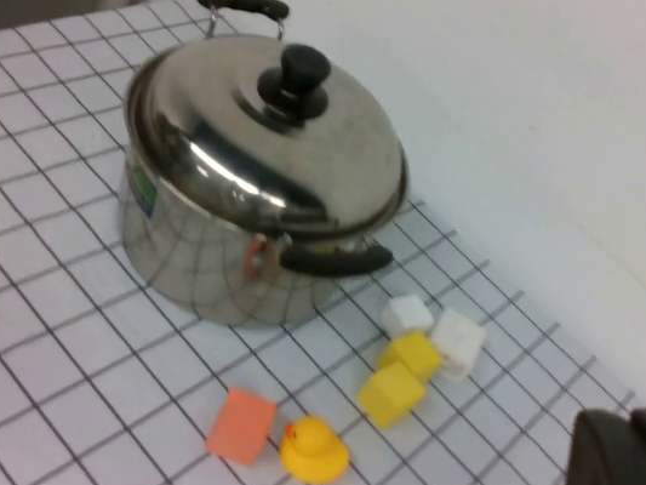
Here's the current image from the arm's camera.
Does the camera see the point at (241, 330) at a greater distance than the point at (484, 286)? Reply YES or NO.
NO
For this image, is the point at (131, 101) less than 1 meter away from the camera? Reply YES or NO.
YES
Say the depth of the point at (336, 284).
0.633 meters
What's the distance to the point at (518, 85) from the camera position?
0.692 meters
the depth at the point at (93, 209)?
0.643 meters
